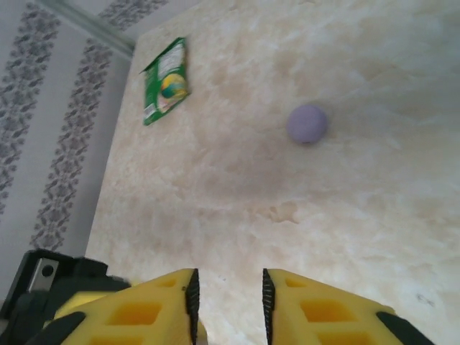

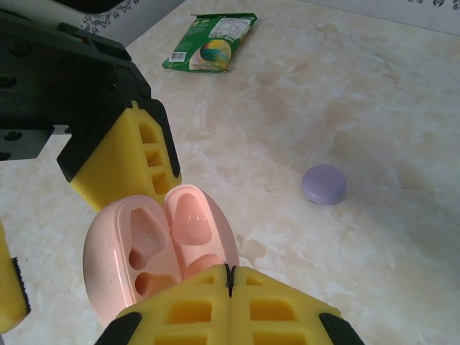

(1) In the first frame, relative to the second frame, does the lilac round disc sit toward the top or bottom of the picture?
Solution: top
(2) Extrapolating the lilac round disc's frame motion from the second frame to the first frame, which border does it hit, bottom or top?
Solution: top
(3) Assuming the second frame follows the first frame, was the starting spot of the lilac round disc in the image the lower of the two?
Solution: no
